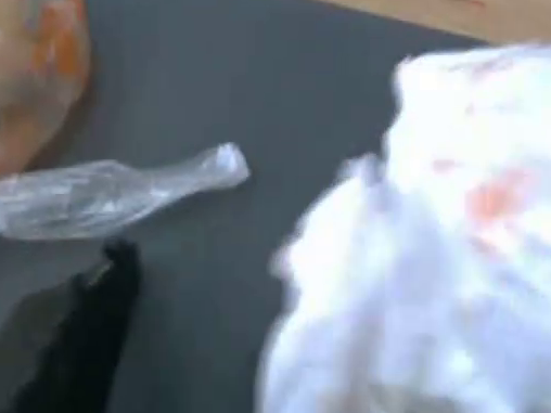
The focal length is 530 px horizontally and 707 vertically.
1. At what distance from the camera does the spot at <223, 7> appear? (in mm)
It's roughly 162 mm from the lens.
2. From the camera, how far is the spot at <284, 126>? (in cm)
Close to 13.9 cm.
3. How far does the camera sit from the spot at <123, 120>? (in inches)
About 5.5 in from the camera.
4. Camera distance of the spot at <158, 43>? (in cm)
Roughly 15.4 cm from the viewpoint.
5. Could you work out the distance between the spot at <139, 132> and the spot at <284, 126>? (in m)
About 0.038 m, straight-line.
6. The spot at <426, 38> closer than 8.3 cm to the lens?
No.
